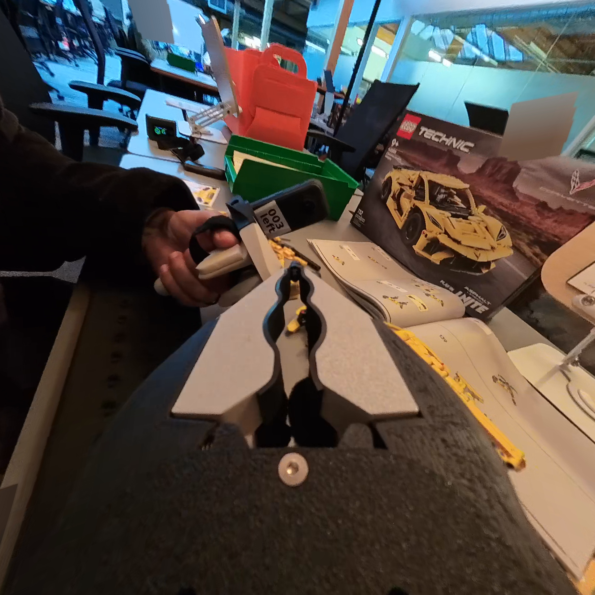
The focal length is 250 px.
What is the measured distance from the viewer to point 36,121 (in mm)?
777

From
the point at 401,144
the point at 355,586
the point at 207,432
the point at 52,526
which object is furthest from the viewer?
the point at 401,144

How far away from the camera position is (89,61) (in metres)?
4.510

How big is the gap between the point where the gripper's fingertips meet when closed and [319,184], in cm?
15.3

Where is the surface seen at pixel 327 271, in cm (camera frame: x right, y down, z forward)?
(5.5, -4.8, 45.7)

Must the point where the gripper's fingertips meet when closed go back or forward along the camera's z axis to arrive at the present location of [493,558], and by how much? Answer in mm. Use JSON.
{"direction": "back", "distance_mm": 113}

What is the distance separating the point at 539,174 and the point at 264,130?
884mm

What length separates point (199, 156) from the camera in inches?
26.67

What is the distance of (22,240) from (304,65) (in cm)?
105.6

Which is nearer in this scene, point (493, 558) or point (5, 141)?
point (493, 558)

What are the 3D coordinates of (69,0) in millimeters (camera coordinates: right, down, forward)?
(-3785, -4937, 4145)

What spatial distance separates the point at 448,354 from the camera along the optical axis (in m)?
0.336

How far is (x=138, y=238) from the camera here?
254mm

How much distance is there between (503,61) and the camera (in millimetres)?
3479

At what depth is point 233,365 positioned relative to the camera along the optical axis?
7.7cm

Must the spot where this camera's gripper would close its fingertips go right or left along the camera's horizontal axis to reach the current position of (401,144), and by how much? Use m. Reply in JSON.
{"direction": "right", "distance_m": 0.224}

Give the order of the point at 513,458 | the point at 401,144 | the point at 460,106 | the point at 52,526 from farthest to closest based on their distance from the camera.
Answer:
the point at 460,106 > the point at 401,144 > the point at 513,458 > the point at 52,526

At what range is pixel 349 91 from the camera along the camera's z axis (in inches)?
98.41

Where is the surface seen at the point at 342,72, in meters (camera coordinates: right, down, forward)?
(0.886, -4.454, 4.939)

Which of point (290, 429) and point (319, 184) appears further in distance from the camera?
point (319, 184)

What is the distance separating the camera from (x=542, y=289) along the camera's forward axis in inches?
77.63

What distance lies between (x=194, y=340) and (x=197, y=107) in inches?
68.34

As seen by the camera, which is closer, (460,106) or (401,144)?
(401,144)

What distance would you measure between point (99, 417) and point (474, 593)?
0.693 ft

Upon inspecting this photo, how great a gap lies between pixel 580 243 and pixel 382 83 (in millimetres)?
1434

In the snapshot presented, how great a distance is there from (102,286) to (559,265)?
56.9 cm

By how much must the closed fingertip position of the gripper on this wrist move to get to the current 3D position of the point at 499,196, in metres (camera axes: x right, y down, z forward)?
(0.336, -0.153, 0.262)
